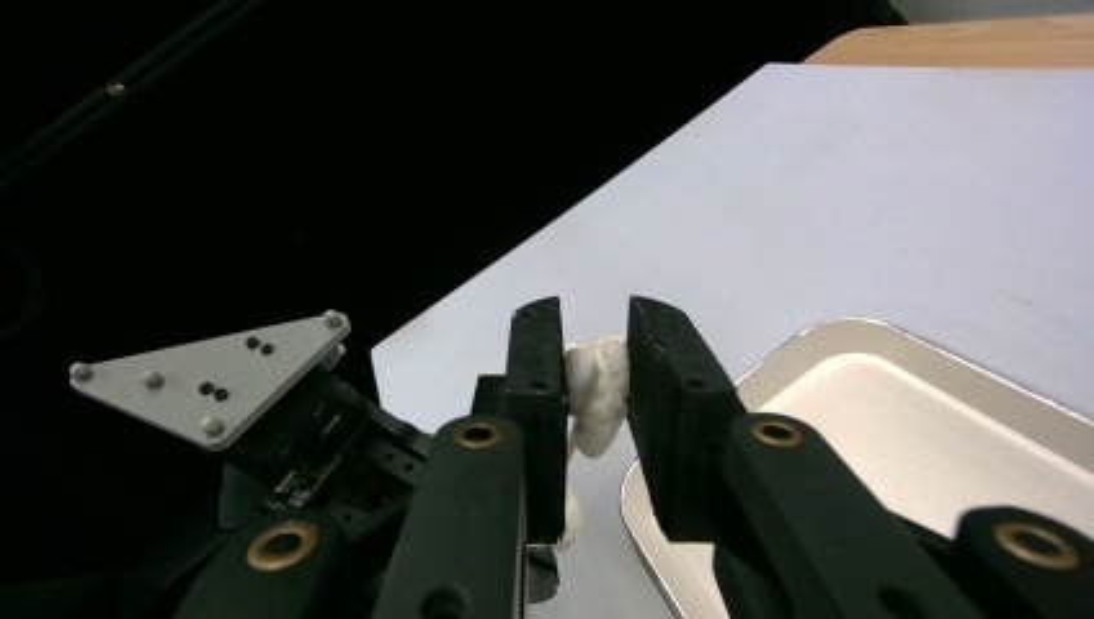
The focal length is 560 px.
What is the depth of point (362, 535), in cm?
6.2
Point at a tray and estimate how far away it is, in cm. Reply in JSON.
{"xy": [950, 439], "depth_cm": 21.7}
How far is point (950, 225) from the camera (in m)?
0.30
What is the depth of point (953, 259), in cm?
28.1
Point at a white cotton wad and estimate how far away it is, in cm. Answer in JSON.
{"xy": [597, 367], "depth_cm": 10.1}
